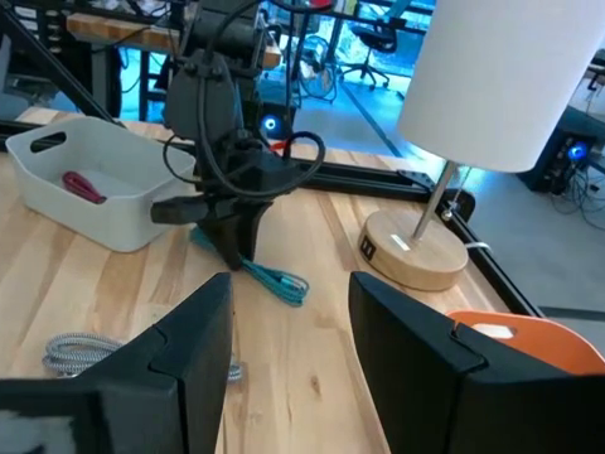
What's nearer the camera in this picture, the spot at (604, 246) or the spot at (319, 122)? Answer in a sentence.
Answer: When the spot at (604, 246) and the spot at (319, 122) are compared by distance to the camera, the closer is the spot at (604, 246).
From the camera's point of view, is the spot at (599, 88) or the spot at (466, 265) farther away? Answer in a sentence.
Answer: Looking at the spot at (466, 265) and the spot at (599, 88), the one further back is the spot at (599, 88).
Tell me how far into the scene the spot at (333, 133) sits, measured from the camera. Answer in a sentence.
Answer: The camera is separated from the spot at (333, 133) by 3.36 metres.
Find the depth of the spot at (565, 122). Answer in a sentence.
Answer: Along the camera's viewing axis, the spot at (565, 122) is 3.29 metres out.
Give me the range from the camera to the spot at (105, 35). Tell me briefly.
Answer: The spot at (105, 35) sits 1.41 metres from the camera.
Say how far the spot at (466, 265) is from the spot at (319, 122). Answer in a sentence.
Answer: From the spot at (466, 265) to the spot at (319, 122) it is 3.04 metres.
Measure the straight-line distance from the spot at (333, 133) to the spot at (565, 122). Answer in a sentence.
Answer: The direct distance between the spot at (333, 133) and the spot at (565, 122) works out to 1.74 metres.
